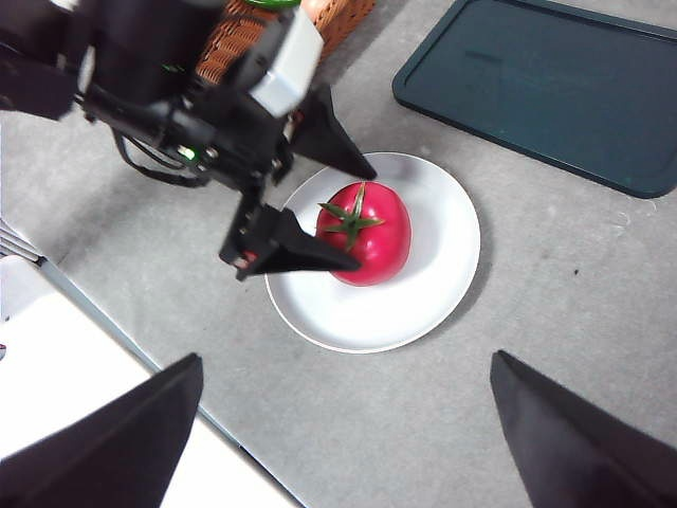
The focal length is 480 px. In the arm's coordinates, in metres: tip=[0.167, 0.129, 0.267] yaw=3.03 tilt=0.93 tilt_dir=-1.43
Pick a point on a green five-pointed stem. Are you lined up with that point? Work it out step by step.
Green five-pointed stem: pixel (351, 224)
Spot straight below the gripper: (459, 467)
Gap right in the image ~ -0.052 m
Gap up in the image ~ 0.156 m
Image right, in the arm's axes = (cos(yaw), sin(yaw)) = (cos(3.03), sin(3.03)) = (-0.994, 0.111)
Image up, in the arm's axes = (-sin(yaw), cos(yaw)) = (-0.111, -0.994)
Move = gap right * image right + gap up * image up = -0.052 * (-0.994, 0.111) + 0.156 * (-0.111, -0.994) = (0.034, -0.161) m
Goal = tip + move = (0.167, 0.129) + (0.034, -0.161) = (0.201, -0.032) m
Distance to move = sqrt(0.034**2 + (-0.161)**2) = 0.165 m
Lined up (within 0.02 m)? 0.165 >= 0.02, so no
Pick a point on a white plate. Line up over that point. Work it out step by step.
White plate: pixel (340, 316)
Spot straight below the gripper: (459, 467)
Gap right in the image ~ -0.082 m
Gap up in the image ~ 0.114 m
Image right, in the arm's axes = (cos(yaw), sin(yaw)) = (cos(3.03), sin(3.03)) = (-0.994, 0.111)
Image up, in the arm's axes = (-sin(yaw), cos(yaw)) = (-0.111, -0.994)
Move = gap right * image right + gap up * image up = -0.082 * (-0.994, 0.111) + 0.114 * (-0.111, -0.994) = (0.069, -0.122) m
Goal = tip + move = (0.167, 0.129) + (0.069, -0.122) = (0.236, 0.007) m
Distance to move = sqrt(0.069**2 + (-0.122)**2) = 0.140 m
Lined up already (within 0.02 m)? 0.140 >= 0.02, so no
